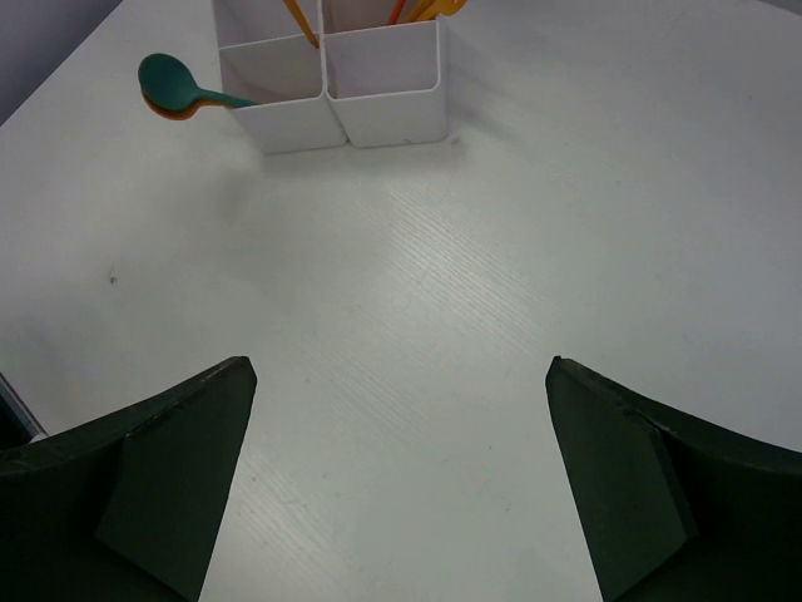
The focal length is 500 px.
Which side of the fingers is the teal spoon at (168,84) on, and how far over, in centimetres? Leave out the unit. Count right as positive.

-18.3

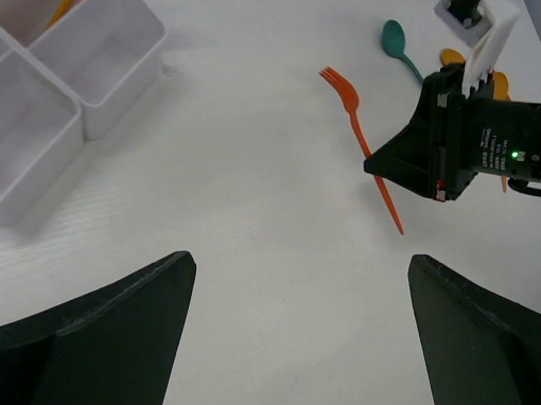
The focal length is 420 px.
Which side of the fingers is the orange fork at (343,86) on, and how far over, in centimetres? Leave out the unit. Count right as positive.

3.4

